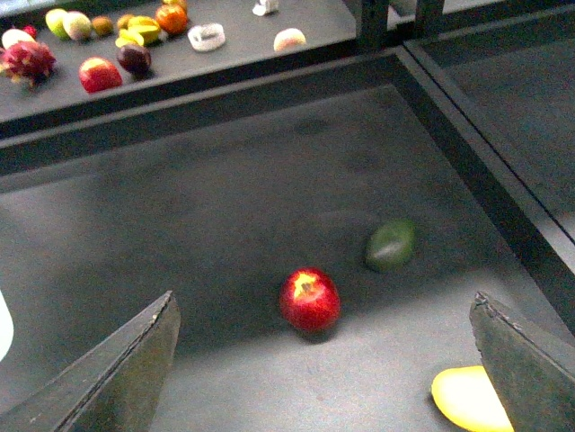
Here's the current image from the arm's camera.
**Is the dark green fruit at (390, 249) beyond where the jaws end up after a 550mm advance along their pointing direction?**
No

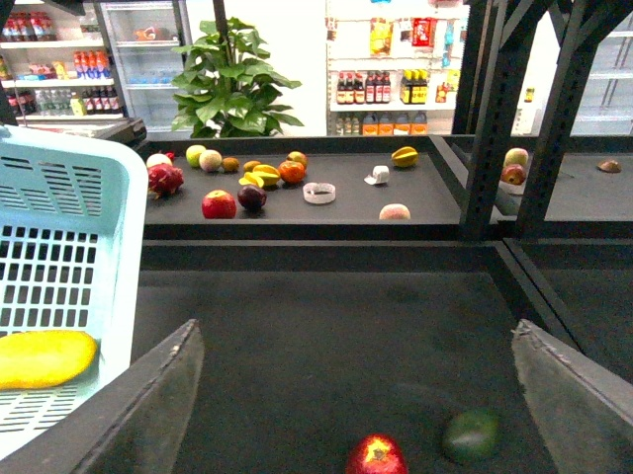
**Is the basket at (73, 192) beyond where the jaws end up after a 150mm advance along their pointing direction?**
Yes

